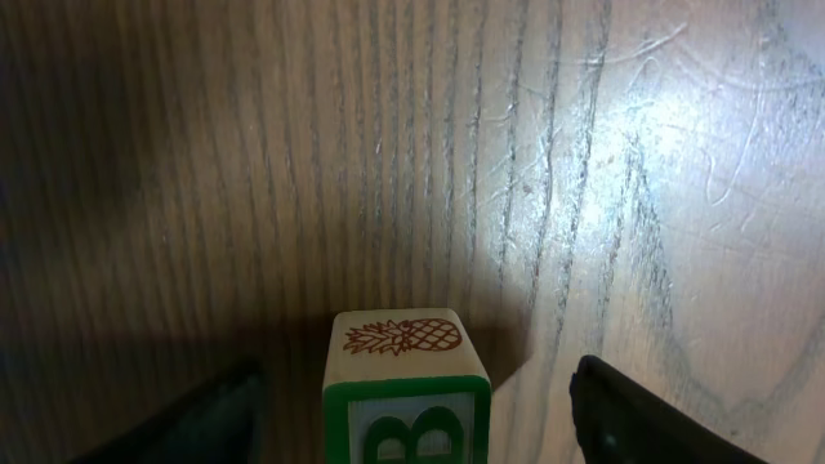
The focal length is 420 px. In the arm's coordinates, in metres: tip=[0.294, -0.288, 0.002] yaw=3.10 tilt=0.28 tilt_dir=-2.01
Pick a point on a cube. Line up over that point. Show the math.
Cube: pixel (407, 392)
Spot straight below the gripper: (411, 380)
Offset right in the image ≈ -0.002 m
Offset up in the image ≈ 0.008 m (measured parallel to the ground, though from here the point appears below the landing spot)
Image right, in the arm's axes = (cos(yaw), sin(yaw)) = (cos(3.10), sin(3.10)) = (-0.999, 0.042)
Image up, in the arm's axes = (-sin(yaw), cos(yaw)) = (-0.042, -0.999)
Move = offset right * image right + offset up * image up = -0.002 * (-0.999, 0.042) + 0.008 * (-0.042, -0.999) = (0.002, -0.008) m
New position = tip + move = (0.294, -0.288) + (0.002, -0.008) = (0.296, -0.296) m
Length of the move = sqrt(0.002^2 + (-0.008)^2) = 0.008 m
Lined up before the move (within 0.02 m)? 0.008 < 0.02, so yes
